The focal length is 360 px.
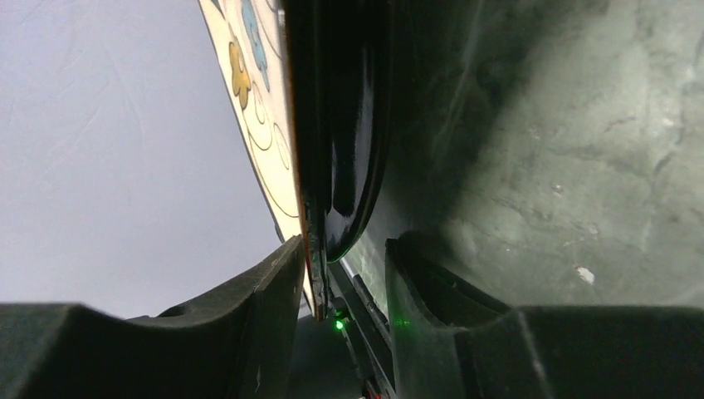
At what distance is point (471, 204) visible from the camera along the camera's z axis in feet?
0.292

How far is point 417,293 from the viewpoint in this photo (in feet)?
0.282

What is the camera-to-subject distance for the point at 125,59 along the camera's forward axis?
36.7 centimetres

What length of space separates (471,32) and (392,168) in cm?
6.3

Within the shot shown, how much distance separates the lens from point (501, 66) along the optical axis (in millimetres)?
66

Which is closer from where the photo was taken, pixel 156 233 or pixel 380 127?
pixel 380 127

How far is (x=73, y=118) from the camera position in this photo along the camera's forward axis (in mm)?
373

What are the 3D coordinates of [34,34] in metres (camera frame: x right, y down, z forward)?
(-0.302, -0.152, 0.333)

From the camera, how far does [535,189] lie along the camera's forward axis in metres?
0.067

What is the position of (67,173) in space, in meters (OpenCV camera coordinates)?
(-0.323, -0.027, 0.395)

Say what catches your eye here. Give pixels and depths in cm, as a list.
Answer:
- dark teal square plate (354,125): 8.1 cm
- cream floral square plate (261,133): 19.5 cm

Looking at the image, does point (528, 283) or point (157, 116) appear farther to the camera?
point (157, 116)

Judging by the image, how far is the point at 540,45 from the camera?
0.057 metres

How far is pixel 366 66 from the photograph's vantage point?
0.069 meters

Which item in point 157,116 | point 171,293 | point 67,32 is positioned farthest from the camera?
point 171,293

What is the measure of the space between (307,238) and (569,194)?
0.062 metres

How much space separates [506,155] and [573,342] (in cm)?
4.7
